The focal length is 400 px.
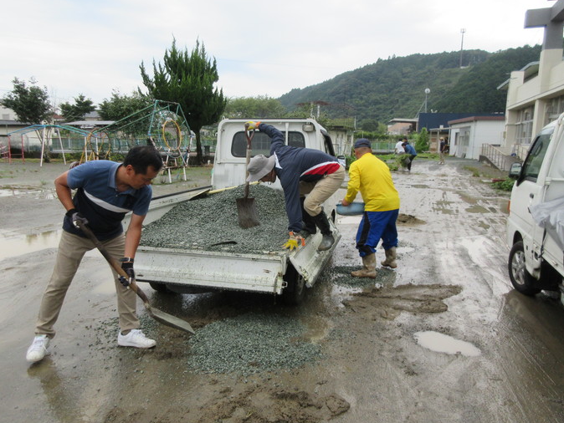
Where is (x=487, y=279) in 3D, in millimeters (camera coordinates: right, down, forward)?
(2668, 885, 5235)

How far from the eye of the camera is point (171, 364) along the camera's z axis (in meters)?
3.15

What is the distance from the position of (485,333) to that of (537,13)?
21333 mm

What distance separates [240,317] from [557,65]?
802 inches

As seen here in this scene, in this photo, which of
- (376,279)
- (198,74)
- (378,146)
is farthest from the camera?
(378,146)

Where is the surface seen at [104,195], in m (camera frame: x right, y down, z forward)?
(-1.41, -0.13, 3.16)

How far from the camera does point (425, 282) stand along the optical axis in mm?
5100

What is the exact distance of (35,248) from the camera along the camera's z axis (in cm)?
650

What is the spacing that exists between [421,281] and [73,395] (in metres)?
4.03

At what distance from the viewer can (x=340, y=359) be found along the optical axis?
327 centimetres

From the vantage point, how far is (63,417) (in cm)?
257

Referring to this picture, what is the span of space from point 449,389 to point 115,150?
67.5 feet

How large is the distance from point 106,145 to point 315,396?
21.5 metres

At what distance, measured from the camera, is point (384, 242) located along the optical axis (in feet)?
18.0

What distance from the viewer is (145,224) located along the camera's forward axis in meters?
4.53

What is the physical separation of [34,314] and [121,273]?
1.61 metres

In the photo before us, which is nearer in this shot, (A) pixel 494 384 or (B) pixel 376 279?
(A) pixel 494 384

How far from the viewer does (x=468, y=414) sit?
2.62 metres

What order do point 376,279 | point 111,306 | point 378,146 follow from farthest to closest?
point 378,146 > point 376,279 > point 111,306

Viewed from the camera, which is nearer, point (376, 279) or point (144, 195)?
point (144, 195)

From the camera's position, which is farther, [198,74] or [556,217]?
[198,74]

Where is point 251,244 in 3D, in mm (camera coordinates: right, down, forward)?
(-298, 322, 3919)

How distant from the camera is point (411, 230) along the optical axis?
26.6ft
